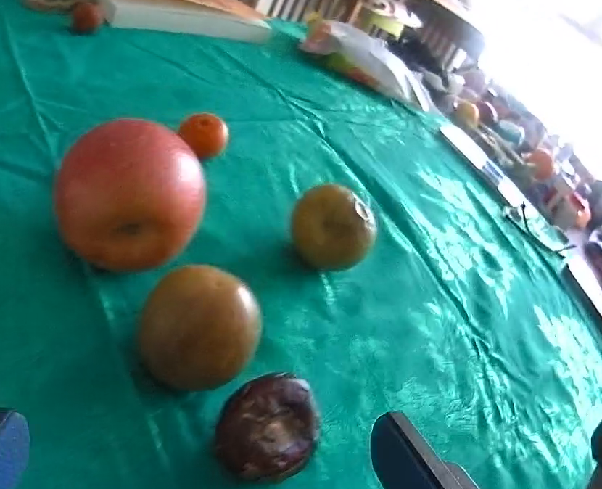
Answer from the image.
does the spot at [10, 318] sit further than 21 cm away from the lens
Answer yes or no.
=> No
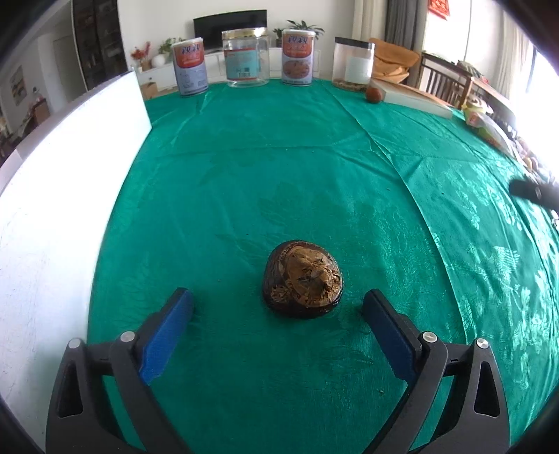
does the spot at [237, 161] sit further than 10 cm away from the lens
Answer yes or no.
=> Yes
